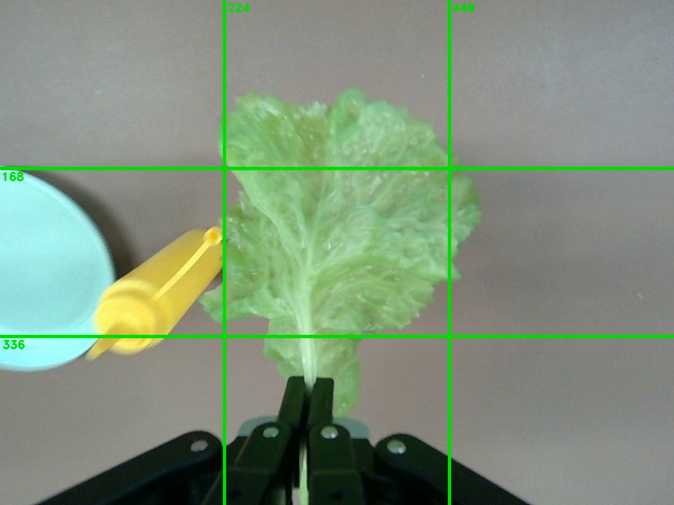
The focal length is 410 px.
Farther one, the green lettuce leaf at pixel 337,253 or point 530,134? Point 530,134.
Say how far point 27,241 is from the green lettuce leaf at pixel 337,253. Roughly 35.3 cm.
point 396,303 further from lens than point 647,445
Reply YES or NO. NO.
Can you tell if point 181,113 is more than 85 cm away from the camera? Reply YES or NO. NO.
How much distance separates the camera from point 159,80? Roughly 34.3 cm.
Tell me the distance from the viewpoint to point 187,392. Roughly 44.0 cm.
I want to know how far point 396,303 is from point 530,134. Roughly 25.9 cm.
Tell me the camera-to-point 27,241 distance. Roughly 38.0 cm.
